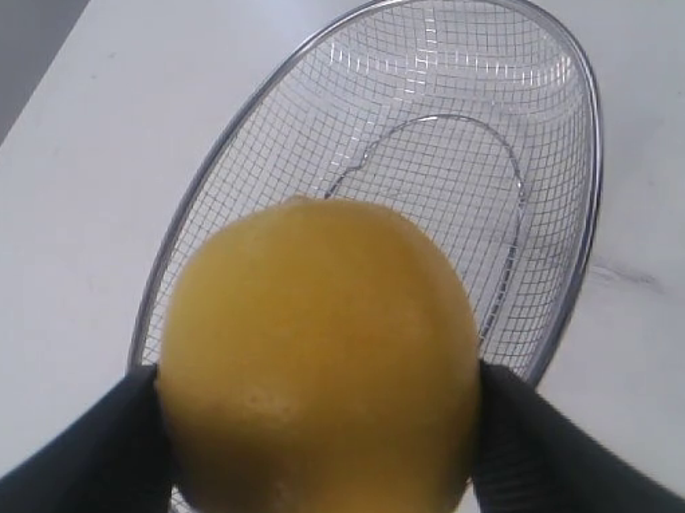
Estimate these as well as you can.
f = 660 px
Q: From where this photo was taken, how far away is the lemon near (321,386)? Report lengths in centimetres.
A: 9.6 cm.
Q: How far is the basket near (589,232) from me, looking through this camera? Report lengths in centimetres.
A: 28.3 cm.
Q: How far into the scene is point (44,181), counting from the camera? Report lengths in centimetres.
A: 56.8 cm.
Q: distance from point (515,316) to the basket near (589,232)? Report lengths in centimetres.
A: 6.7 cm.
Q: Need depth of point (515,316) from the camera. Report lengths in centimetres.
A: 33.4 cm.
